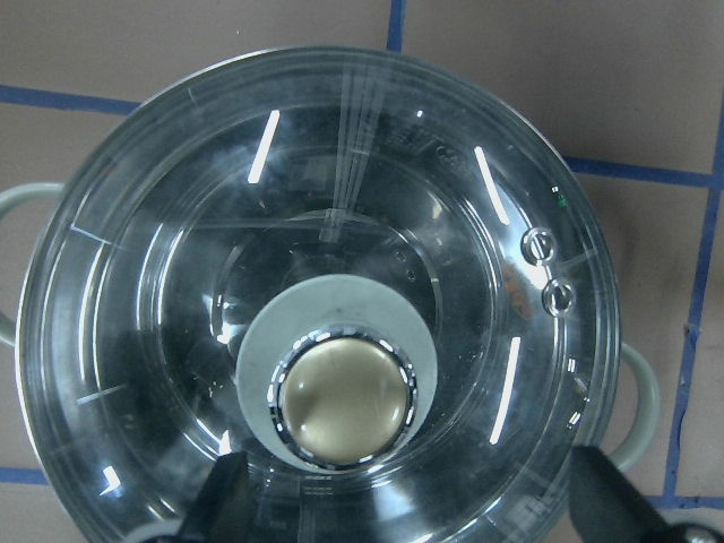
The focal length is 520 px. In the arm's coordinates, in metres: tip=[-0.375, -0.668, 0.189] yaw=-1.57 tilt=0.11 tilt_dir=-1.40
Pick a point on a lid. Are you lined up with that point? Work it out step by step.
Lid: at (189, 336)
Where the gripper would land: (401, 451)
Gap right in the image ≈ -0.091 m
Gap up in the image ≈ 0.016 m
Image right, in the arm's axes = (cos(yaw), sin(yaw)) = (cos(-1.57), sin(-1.57)) = (0.001, -1.000)
Image up, in the arm's axes = (-sin(yaw), cos(yaw)) = (1.000, 0.001)
Move = gap right × image right + gap up × image up = -0.091 × (0.001, -1.000) + 0.016 × (1.000, 0.001) = (0.016, 0.091) m
New position = tip + move = (-0.375, -0.668) + (0.016, 0.091) = (-0.359, -0.577) m
Length of the move = √(0.016² + 0.091²) = 0.092 m
Lined up (within 0.02 m)? 0.092 ≥ 0.02, so no
